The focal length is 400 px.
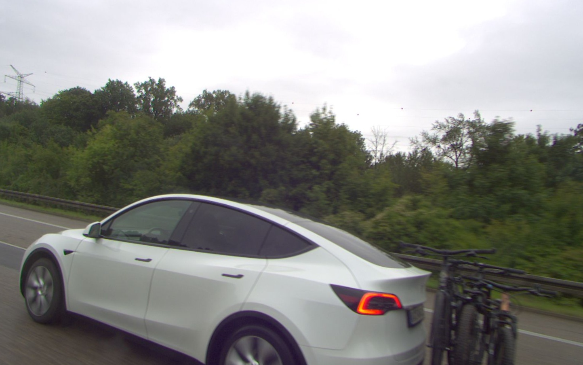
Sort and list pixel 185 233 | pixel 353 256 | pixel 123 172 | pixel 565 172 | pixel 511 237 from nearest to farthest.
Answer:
pixel 353 256, pixel 185 233, pixel 511 237, pixel 123 172, pixel 565 172

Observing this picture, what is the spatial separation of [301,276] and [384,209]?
15.2 meters

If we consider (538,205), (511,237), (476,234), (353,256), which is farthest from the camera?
(538,205)

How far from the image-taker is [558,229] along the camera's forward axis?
1506 cm

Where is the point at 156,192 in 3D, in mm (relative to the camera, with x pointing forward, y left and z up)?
(23218, 7913, -534)

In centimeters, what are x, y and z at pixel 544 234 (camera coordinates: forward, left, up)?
(1502, -944, -187)

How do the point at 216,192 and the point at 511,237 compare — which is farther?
the point at 216,192

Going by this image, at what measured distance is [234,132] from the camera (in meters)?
19.5

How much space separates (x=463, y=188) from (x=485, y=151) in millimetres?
2572

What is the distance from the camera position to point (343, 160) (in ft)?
70.2

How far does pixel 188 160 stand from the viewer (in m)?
22.6

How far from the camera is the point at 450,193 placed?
792 inches

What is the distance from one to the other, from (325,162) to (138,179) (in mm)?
11241

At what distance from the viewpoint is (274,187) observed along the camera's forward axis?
72.5 ft

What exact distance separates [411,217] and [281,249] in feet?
47.0

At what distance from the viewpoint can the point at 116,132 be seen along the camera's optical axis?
27.3 meters

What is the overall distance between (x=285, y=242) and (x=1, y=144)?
41780 millimetres

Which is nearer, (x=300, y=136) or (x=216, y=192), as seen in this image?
(x=216, y=192)

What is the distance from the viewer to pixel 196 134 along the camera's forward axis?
22.5 meters

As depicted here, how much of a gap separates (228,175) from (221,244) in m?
17.6

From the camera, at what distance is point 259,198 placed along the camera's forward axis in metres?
19.6

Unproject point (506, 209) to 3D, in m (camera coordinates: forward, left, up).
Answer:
(17.29, -9.21, -1.14)

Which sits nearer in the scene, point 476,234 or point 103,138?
point 476,234
